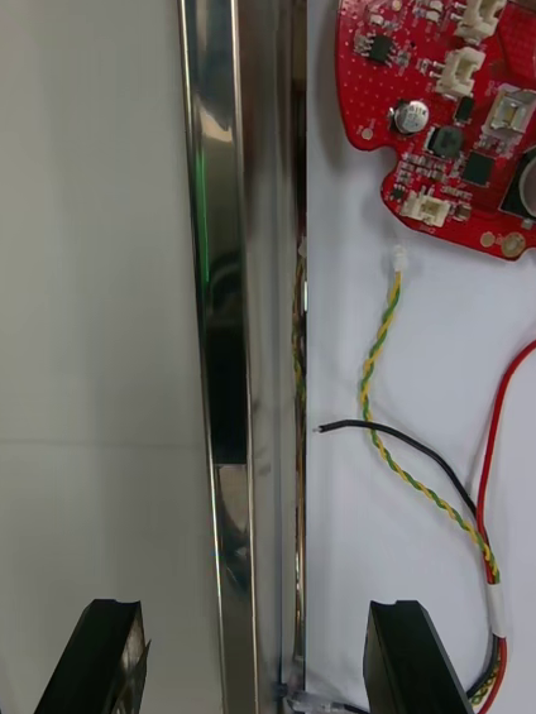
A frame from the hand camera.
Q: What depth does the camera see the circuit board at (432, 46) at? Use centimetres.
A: 10.8 centimeters
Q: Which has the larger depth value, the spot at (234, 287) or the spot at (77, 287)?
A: the spot at (77, 287)
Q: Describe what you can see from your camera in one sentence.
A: Two dark gripper fingers reach in at the bottom of the view, with a shiny metal strip running down the middle and, on a white surface to the right, part of a red circuit board and several coloured wires.
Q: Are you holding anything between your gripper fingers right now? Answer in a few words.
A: No, nothing is held.
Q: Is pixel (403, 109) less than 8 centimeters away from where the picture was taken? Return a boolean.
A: false
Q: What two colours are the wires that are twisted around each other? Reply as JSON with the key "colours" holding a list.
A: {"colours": ["yellow", "green"]}
